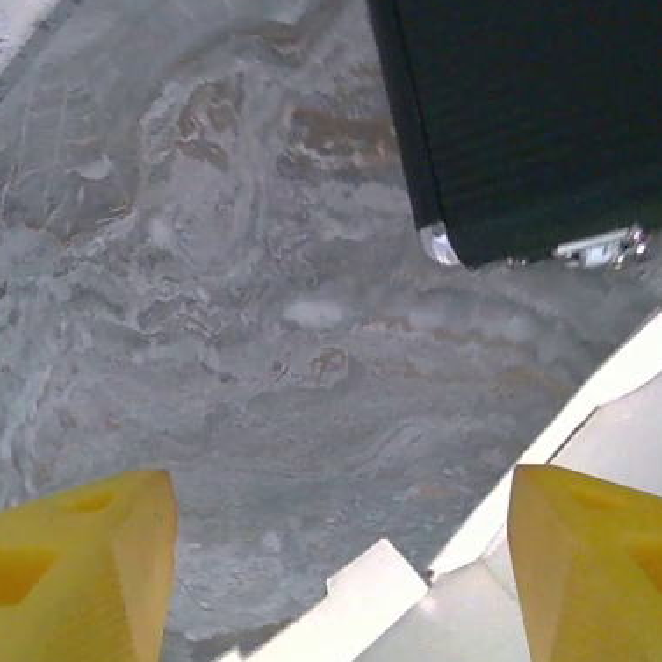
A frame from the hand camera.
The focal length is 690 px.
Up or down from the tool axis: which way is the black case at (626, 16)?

It's up.

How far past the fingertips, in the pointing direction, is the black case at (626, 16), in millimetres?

Looks like 128 millimetres.

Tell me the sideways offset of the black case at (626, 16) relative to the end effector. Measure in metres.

That's 0.079 metres to the right.

